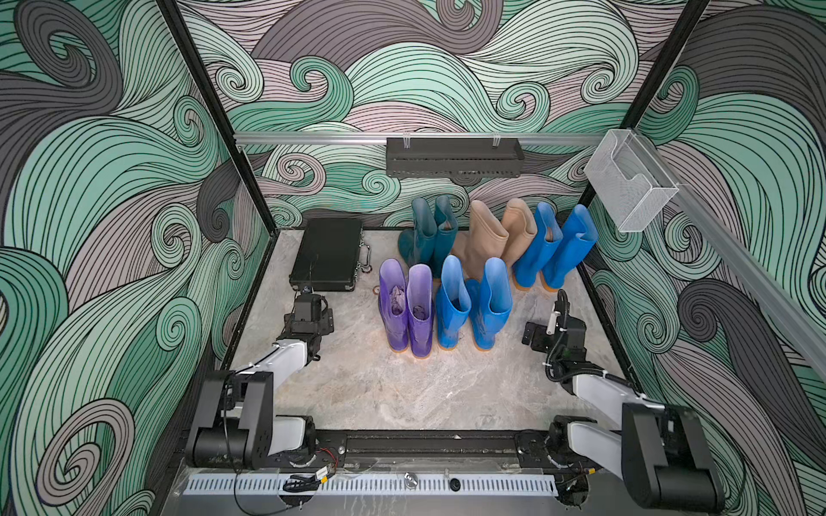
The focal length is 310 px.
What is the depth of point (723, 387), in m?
0.675
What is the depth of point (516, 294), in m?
1.042
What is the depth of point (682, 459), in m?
0.424
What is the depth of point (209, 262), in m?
0.894
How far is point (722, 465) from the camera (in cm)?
67.5
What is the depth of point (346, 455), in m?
0.748
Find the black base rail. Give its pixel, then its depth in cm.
(333, 446), 75.0 cm
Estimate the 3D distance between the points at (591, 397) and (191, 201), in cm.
102.4
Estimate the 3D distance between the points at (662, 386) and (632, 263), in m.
0.342
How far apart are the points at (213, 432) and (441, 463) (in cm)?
52.7
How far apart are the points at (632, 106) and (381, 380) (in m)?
1.056
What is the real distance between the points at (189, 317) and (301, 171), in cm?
56.5
